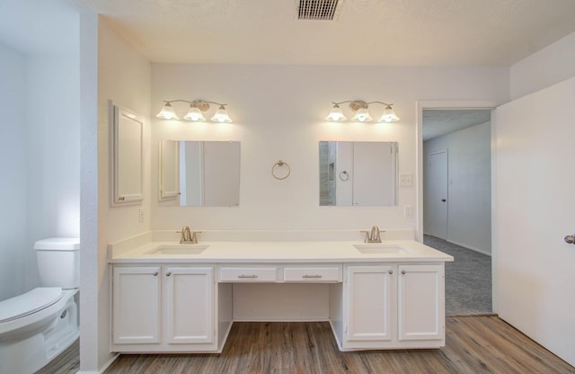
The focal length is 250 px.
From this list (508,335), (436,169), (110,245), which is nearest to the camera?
(110,245)

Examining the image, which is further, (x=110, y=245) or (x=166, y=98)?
(x=166, y=98)

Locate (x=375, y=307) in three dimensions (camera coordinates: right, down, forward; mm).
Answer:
(651, 890, 1860)

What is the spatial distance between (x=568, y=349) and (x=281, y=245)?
2.17 m

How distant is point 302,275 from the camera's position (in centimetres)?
187

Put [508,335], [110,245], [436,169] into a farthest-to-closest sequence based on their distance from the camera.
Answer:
[436,169] > [508,335] > [110,245]

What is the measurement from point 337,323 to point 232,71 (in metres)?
2.41

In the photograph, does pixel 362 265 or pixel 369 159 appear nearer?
pixel 362 265

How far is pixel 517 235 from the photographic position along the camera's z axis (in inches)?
85.4

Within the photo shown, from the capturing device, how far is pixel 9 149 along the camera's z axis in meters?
2.15

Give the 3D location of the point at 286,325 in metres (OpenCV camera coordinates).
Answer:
(-0.01, 1.26, 2.30)

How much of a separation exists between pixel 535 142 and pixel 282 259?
7.22ft

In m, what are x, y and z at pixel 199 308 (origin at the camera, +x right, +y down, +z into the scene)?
(-0.64, 0.88, 1.84)

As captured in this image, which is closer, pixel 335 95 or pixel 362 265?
pixel 362 265

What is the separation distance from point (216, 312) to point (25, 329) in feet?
3.96

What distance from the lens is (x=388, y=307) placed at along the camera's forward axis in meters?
1.85

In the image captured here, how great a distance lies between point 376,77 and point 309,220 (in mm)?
1501

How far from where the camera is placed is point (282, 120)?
2.39 metres

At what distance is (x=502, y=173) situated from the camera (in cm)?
232

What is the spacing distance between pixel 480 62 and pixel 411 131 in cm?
86

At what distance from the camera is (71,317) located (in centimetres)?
215

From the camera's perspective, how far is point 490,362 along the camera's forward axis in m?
1.82

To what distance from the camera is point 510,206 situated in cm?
224
